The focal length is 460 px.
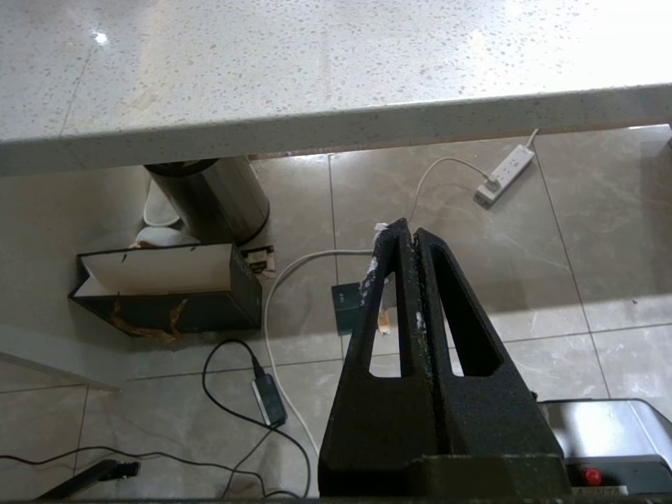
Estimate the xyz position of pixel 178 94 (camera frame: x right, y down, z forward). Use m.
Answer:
(-0.111, -0.112, 0.334)

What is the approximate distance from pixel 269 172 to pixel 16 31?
97.5 centimetres

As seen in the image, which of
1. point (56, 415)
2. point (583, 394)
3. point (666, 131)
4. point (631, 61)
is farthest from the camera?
point (666, 131)

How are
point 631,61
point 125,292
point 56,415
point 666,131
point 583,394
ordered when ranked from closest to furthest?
point 631,61 < point 125,292 < point 583,394 < point 56,415 < point 666,131

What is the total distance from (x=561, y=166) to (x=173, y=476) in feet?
4.147

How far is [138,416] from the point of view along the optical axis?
1079mm

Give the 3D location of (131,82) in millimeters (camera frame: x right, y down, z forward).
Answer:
(-146, -122, 342)

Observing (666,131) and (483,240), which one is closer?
(483,240)

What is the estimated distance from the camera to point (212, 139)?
0.336m

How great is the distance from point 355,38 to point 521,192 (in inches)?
40.42

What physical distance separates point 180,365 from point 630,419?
3.115ft

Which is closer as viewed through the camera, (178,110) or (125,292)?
(178,110)

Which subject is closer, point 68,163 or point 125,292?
point 68,163

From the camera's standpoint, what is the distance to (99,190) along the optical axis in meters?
1.048

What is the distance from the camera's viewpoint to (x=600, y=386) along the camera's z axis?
1008 mm

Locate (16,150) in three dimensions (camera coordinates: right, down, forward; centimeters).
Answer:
(-22.3, -7.1, 33.8)

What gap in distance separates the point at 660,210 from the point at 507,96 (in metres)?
1.150

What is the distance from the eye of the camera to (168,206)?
124.4 cm

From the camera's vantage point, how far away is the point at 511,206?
1.226 m

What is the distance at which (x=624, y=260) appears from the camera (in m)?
1.129

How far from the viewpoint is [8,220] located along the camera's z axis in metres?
0.811

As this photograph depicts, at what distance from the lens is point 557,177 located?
1254 millimetres

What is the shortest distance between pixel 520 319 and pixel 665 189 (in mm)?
585
